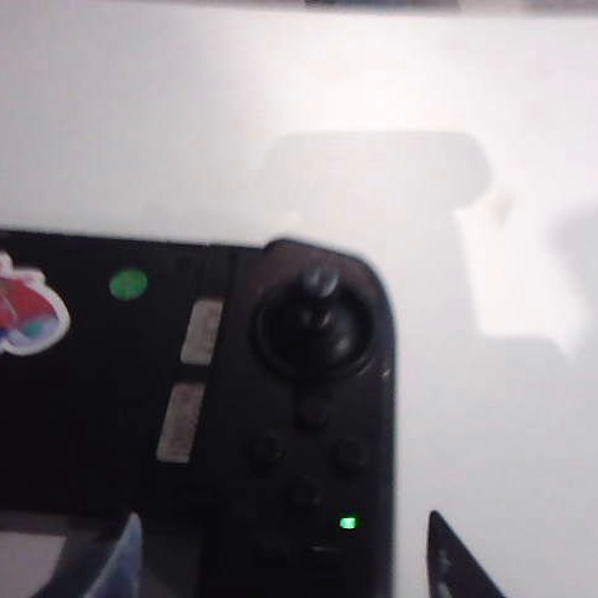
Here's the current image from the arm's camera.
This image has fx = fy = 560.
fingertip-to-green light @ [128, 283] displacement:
48 millimeters to the left, 5 millimeters up, 70 millimeters forward
